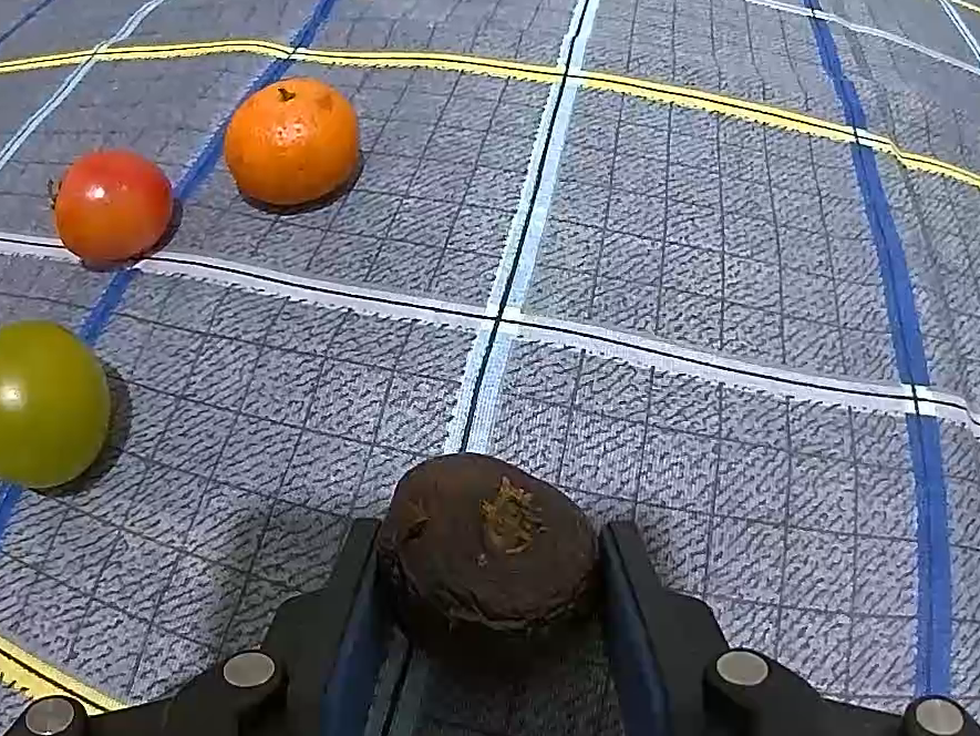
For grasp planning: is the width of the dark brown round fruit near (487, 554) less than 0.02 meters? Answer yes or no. No.
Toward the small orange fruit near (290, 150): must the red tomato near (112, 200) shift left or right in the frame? Right.
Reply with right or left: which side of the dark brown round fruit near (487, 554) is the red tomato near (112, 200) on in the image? Left.
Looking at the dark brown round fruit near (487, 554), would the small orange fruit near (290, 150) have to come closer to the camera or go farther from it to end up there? Closer.
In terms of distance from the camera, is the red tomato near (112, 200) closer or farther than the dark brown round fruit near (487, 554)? Farther.
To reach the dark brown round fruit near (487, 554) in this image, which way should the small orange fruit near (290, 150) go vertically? Down.
